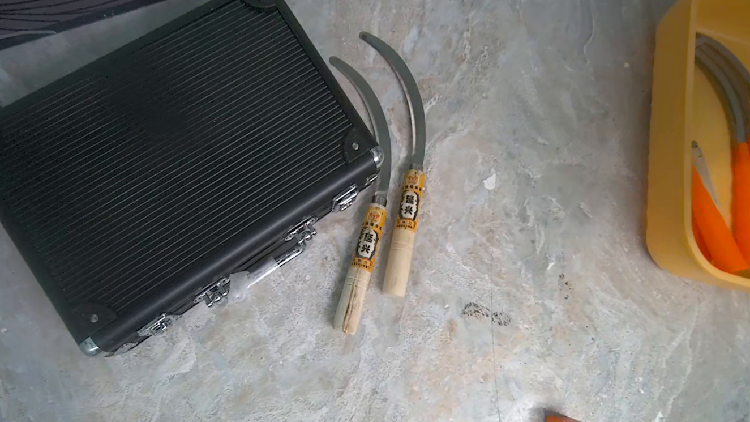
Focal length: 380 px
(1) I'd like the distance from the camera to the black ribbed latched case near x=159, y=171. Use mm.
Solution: Depth: 325mm.
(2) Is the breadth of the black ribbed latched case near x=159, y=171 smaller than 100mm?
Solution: nope
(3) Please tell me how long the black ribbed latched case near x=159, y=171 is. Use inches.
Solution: 11.5in end to end.
